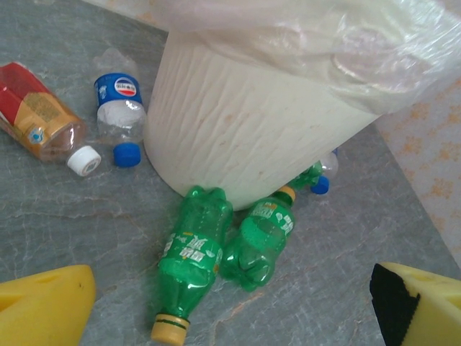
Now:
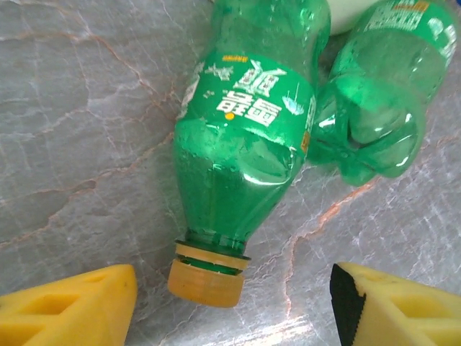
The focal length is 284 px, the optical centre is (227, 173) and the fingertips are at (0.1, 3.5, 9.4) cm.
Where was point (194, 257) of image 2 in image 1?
[165, 318]
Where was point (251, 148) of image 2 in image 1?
[192, 271]
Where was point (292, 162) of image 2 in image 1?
[209, 277]
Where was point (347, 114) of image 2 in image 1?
[238, 255]
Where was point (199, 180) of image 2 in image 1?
[169, 285]
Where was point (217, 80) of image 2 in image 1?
[180, 242]
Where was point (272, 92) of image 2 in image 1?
[201, 248]
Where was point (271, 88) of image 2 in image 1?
[201, 246]
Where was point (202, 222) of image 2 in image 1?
[169, 303]
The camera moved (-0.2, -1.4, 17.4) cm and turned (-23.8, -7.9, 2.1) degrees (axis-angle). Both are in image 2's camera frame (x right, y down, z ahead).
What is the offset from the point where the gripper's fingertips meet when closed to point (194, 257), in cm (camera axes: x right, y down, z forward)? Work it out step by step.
Match in image 1: (165, 318)
Lens distortion: small
Corrected for the turn = (165, 318) rotated by (23.8, 7.9, -2.1) degrees = (213, 189)
Parallax in y = 189 - 257 = -68 px
Pixels from centre = 189 - 173 = 16 px
Depth = (focal length * move down - pixels from centre * move ahead) / parallax = (284 * (-1.4) - 16 * 17.4) / (-68) = (-397.6 - 278.4) / (-68) = -676 / (-68) = 9.9 cm
Right of the camera = (x - centre x) * depth / focal length = (194 - 227) * 9.9 / 284 = -1.2 cm
Down from the camera = (y - centre y) * depth / focal length = (257 - 173) * 9.9 / 284 = 2.9 cm
From the fingertips = (right, down, depth) - fingertips = (-1.2, 2.9, 9.9) - (0.1, 3.5, 9.4) = (-1.3, -0.6, 0.5) cm
Between the fingers? maybe
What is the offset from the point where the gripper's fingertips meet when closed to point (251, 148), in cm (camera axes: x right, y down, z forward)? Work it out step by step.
Match in image 1: (192, 271)
Lens distortion: small
Corrected for the turn = (192, 271) rotated by (23.8, 7.9, -2.1) degrees = (234, 149)
Parallax in x = 234 - 251 = -17 px
Pixels from centre = 234 - 227 = 7 px
Depth = (focal length * move right - pixels from centre * move ahead) / parallax = (284 * (-0.2) - 7 * 17.4) / (-17) = (-56.8 - 121.8) / (-17) = -178.6 / (-17) = 10.5 cm
Right of the camera = (x - centre x) * depth / focal length = (251 - 227) * 10.5 / 284 = 0.9 cm
Down from the camera = (y - centre y) * depth / focal length = (148 - 173) * 10.5 / 284 = -0.9 cm
From the fingertips = (right, down, depth) - fingertips = (0.9, -0.9, 10.5) - (0.1, 3.5, 9.4) = (0.8, -4.4, 1.1) cm
Between the fingers? no
